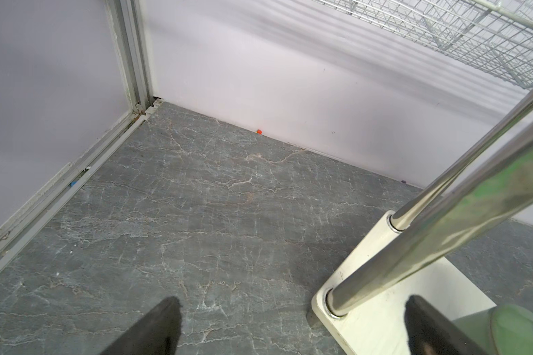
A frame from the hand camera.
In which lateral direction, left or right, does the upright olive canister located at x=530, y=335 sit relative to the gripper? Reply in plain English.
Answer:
Right for the upright olive canister located at x=530, y=335.
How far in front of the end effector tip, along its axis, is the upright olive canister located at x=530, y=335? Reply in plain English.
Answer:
Something like 4.8 centimetres.
